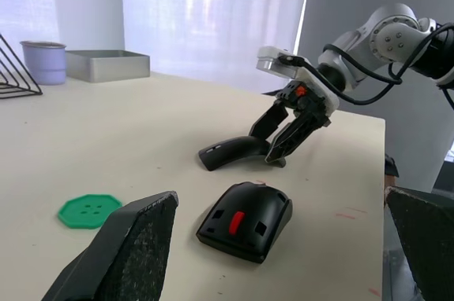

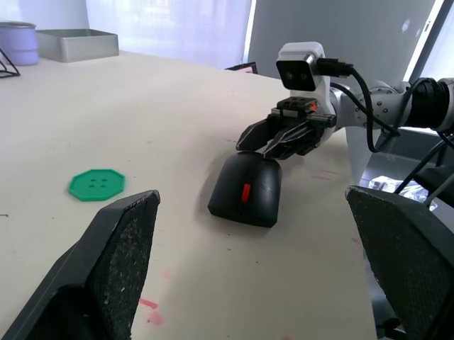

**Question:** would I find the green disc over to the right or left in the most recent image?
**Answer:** left

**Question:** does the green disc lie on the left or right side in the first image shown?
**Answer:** left

